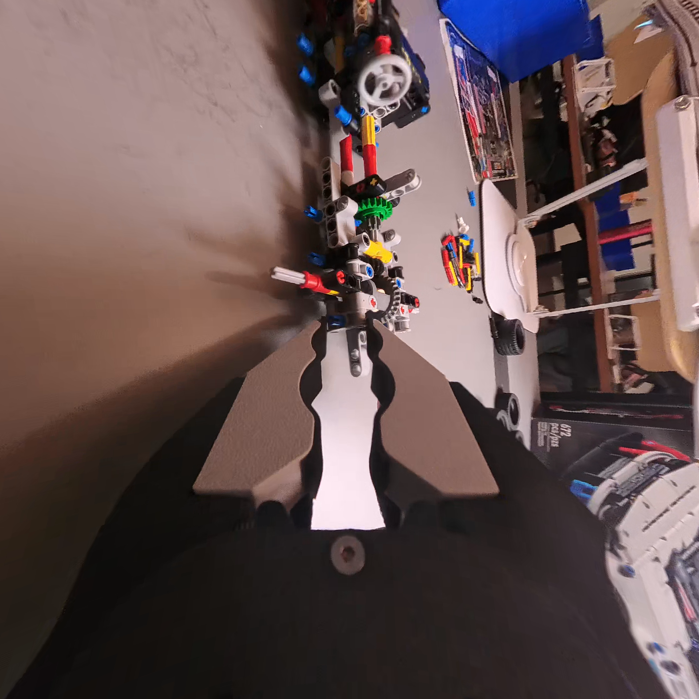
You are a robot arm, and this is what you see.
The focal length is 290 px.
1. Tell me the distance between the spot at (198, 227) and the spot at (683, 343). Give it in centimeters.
Close to 41.2 centimeters.
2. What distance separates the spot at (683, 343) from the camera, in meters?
Maybe 0.277 meters.
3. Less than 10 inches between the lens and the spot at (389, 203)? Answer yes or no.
Yes
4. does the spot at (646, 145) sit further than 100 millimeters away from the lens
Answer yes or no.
Yes
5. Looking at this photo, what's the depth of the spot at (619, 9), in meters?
Estimated at 3.096 meters.
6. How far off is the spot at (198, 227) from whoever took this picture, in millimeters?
Somewhere near 122 millimeters.
